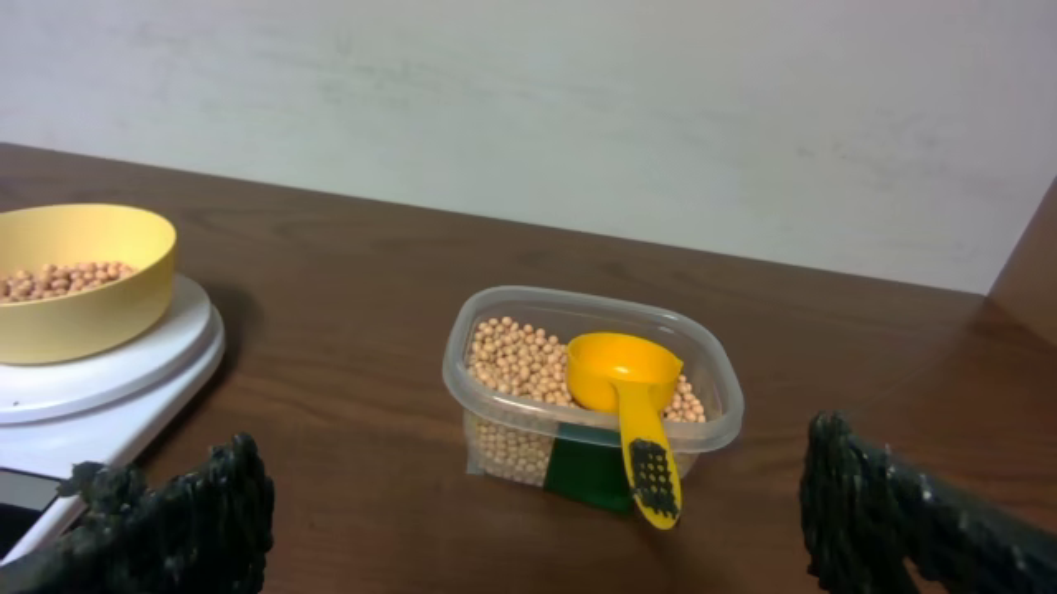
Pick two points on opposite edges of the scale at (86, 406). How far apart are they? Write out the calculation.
Actual span: about 7.0 cm
Edge pixels: (38, 364), (134, 458)
Span in pixels = sqrt((134 - 38)^2 + (458 - 364)^2) = 134 px
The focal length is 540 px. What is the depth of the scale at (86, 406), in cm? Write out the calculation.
Distance from the camera = focal length * actual span / span in pixels = 540 * 7.0 / 134 = 28.2 cm
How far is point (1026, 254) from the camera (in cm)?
60.8
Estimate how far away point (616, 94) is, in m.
0.554
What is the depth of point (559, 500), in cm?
29.6
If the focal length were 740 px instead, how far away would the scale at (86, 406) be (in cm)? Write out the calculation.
Distance from the camera = focal length * actual span / span in pixels = 740 * 7.0 / 134 = 38.7 cm
